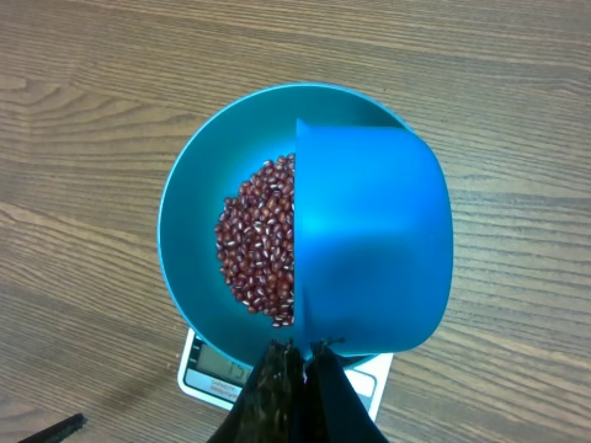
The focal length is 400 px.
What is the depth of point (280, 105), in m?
0.253
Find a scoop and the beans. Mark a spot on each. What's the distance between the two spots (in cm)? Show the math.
Scoop: pixel (374, 234), depth ~ 9.7 cm
Beans: pixel (257, 240), depth ~ 27.0 cm
Gap across the image ~ 5.2 cm
Depth gap = 27.0 - 9.7 = 17.3 cm
Distance = sqrt(gap across the image**2 + depth gap**2) = sqrt(5.2**2 + 17.3**2) = 18.1 cm
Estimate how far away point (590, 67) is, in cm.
31.3
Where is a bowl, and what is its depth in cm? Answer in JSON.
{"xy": [191, 222], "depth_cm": 26.3}
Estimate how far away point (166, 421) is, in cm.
32.2
